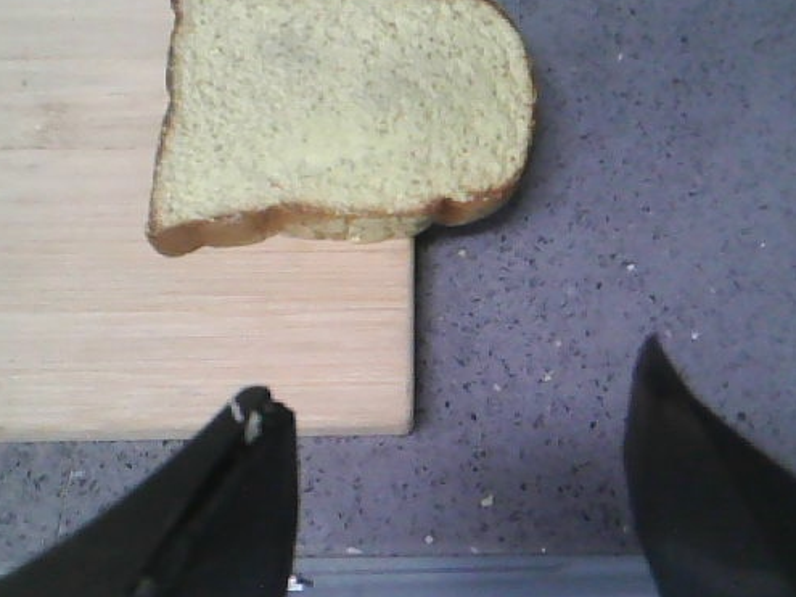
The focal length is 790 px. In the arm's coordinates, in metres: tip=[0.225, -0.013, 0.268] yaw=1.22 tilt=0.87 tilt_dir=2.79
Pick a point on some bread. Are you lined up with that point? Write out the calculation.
Bread: at (343, 111)
Going straight down, the gripper lands at: (462, 563)
Offset right in the image ≈ -0.042 m
Offset up in the image ≈ 0.155 m
Image right, in the arm's axes = (cos(yaw), sin(yaw)) = (cos(1.22), sin(1.22)) = (0.344, 0.939)
Image up, in the arm's axes = (-sin(yaw), cos(yaw)) = (-0.939, 0.344)
Move = offset right * image right + offset up * image up = -0.042 * (0.344, 0.939) + 0.155 * (-0.939, 0.344) = (-0.160, 0.014) m
New position = tip + move = (0.225, -0.013) + (-0.160, 0.014) = (0.065, 0.001) m
Length of the move = sqrt((-0.160)^2 + 0.014^2) = 0.161 m
Lined up (within 0.02 m)? 0.161 >= 0.02, so no
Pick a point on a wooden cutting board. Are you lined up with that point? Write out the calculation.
Wooden cutting board: at (71, 332)
Going straight down, the gripper lands at: (462, 563)
Offset right in the image ≈ -0.133 m
Offset up in the image ≈ 0.074 m
Image right, in the arm's axes = (cos(yaw), sin(yaw)) = (cos(1.22), sin(1.22)) = (0.344, 0.939)
Image up, in the arm's axes = (-sin(yaw), cos(yaw)) = (-0.939, 0.344)
Move = offset right * image right + offset up * image up = -0.133 * (0.344, 0.939) + 0.074 * (-0.939, 0.344) = (-0.115, -0.099) m
New position = tip + move = (0.225, -0.013) + (-0.115, -0.099) = (0.110, -0.112) m
Length of the move = sqrt((-0.115)^2 + (-0.099)^2) = 0.152 m
Lined up (within 0.02 m)? 0.152 >= 0.02, so no
